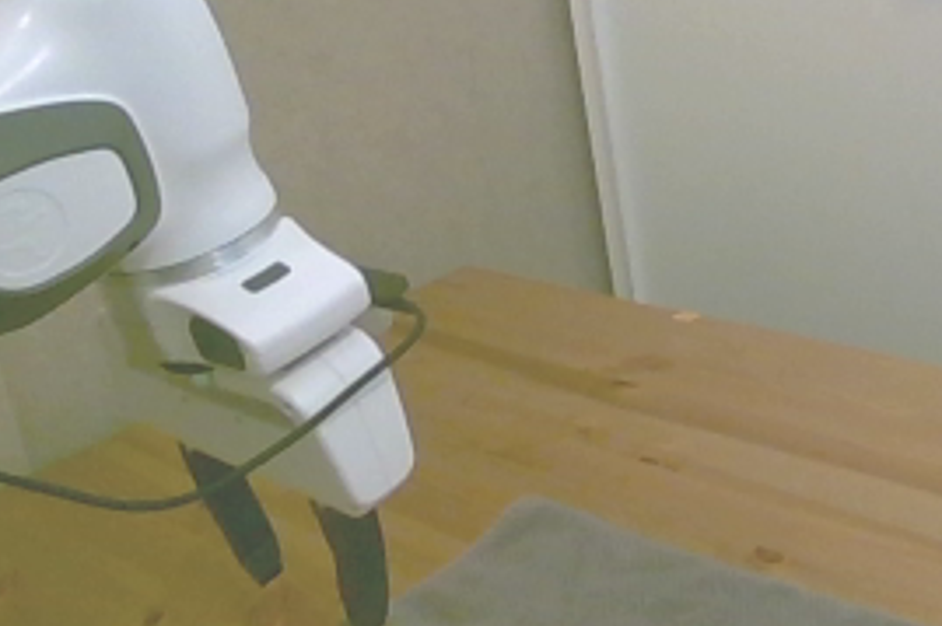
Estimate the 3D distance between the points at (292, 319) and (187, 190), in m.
0.073
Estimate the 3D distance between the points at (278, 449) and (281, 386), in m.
0.059
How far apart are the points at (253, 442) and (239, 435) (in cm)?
1.1
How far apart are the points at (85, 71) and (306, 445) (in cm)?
19.0
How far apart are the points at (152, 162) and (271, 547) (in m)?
0.274
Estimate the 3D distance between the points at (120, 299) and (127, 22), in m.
0.129
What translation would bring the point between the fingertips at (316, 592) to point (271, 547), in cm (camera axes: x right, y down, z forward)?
-3.0, -1.6, 2.3
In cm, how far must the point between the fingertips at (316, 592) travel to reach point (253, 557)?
4.2
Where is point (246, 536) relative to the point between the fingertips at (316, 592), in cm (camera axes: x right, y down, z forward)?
-4.0, -2.6, 1.1
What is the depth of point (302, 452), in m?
0.626
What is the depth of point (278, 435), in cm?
63.4
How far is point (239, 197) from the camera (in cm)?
62.0
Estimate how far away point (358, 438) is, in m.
0.608
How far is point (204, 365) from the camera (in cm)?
63.6
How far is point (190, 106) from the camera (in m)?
0.594
